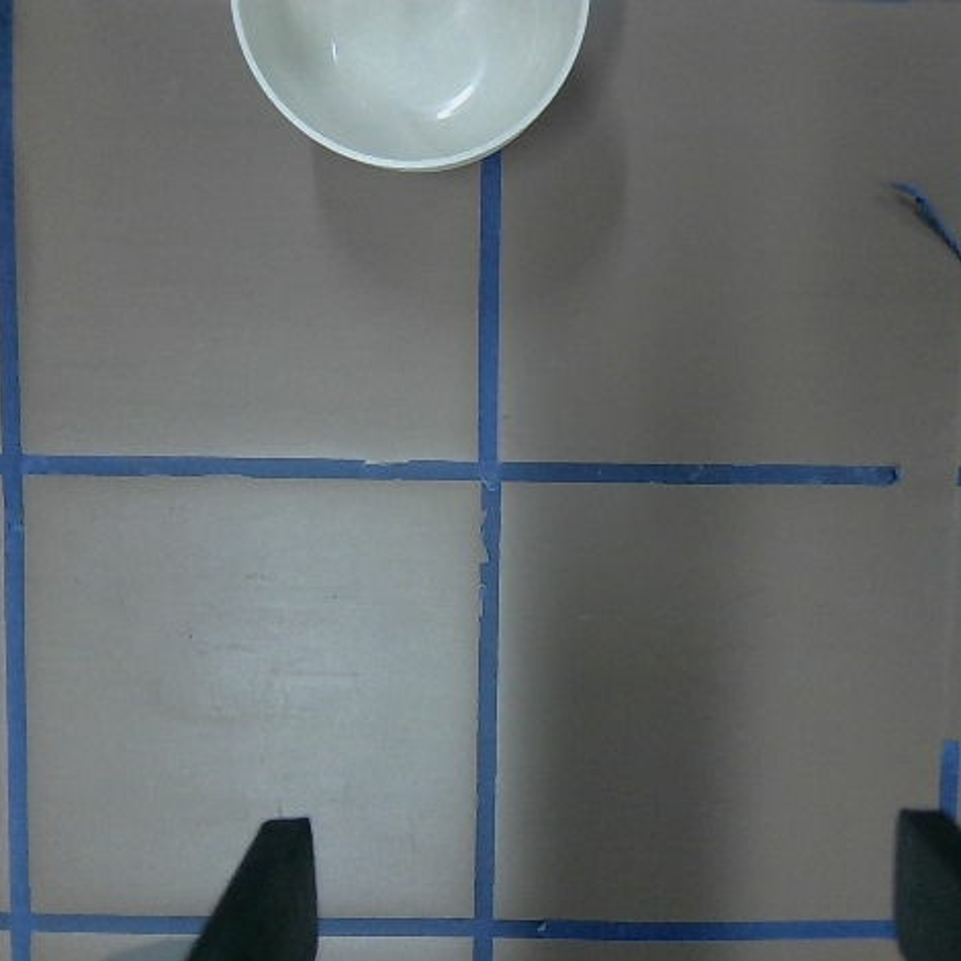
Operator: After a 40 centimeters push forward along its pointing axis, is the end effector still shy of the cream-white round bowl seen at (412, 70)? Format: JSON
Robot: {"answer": false}
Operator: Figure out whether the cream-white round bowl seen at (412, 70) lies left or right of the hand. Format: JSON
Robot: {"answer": "left"}
